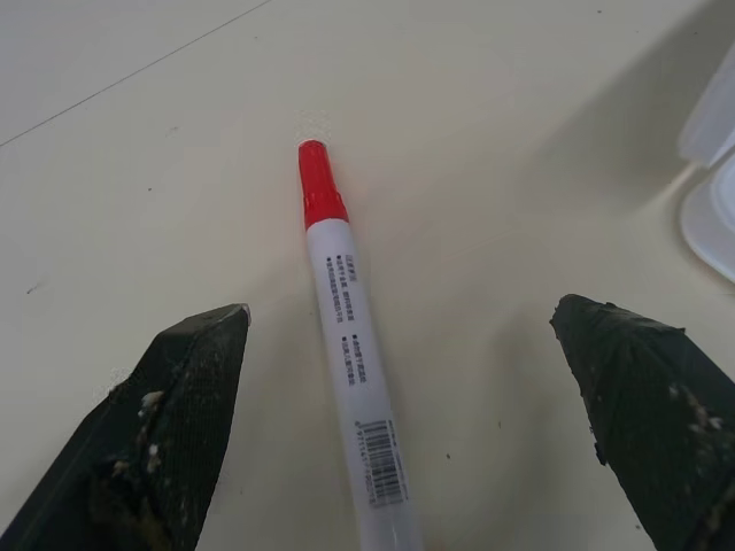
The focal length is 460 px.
The real-world distance between point x=267, y=250 and the red marker seen at x=346, y=333 is approximately 1.7 inches.
The real-world distance between point x=383, y=427 and point x=169, y=147 is approximately 5.1 inches.
The real-world distance between point x=501, y=487 and point x=210, y=470 is approximately 2.8 inches.
The real-world distance between point x=245, y=284 and point x=185, y=68 is approximately 4.2 inches.
